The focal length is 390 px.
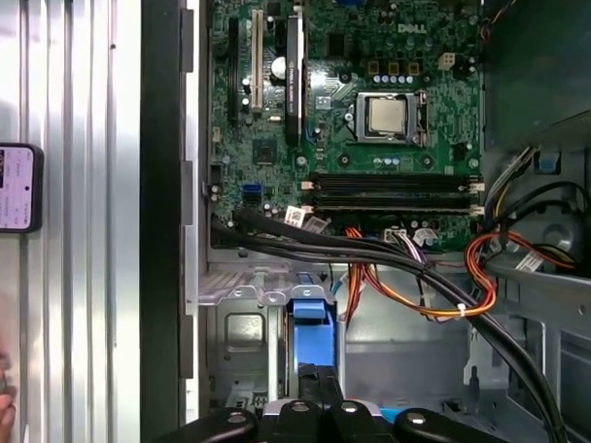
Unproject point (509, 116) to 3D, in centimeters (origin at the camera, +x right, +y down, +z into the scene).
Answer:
(18.1, -8.9, 32.3)

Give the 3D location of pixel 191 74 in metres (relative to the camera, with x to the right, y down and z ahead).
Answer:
(-0.052, -0.073, 0.192)

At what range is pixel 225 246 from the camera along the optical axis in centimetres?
34.3

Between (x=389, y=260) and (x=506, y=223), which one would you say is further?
(x=506, y=223)

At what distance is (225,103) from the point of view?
0.342 m

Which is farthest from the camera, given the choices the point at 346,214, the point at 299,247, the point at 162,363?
the point at 346,214

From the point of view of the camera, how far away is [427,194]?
345mm

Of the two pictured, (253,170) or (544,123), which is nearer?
(544,123)

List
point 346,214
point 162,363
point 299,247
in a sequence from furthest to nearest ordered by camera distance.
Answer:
1. point 346,214
2. point 299,247
3. point 162,363

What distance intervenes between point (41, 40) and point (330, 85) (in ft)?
0.892

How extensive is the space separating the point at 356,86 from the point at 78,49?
0.854 feet

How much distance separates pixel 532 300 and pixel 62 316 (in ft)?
1.299

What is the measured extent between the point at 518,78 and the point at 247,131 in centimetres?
22.8

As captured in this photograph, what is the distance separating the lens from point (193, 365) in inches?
7.44

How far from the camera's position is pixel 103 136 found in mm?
356

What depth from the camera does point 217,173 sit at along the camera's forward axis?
1.105ft

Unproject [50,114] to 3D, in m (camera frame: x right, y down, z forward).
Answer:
(-0.227, -0.099, 0.354)

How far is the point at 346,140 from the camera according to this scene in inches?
13.63

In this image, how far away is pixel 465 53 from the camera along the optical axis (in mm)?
352

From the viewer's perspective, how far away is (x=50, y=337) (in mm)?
350

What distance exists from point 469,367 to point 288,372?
0.178 m

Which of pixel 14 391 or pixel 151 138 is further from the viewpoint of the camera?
pixel 14 391

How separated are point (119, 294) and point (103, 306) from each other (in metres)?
0.018
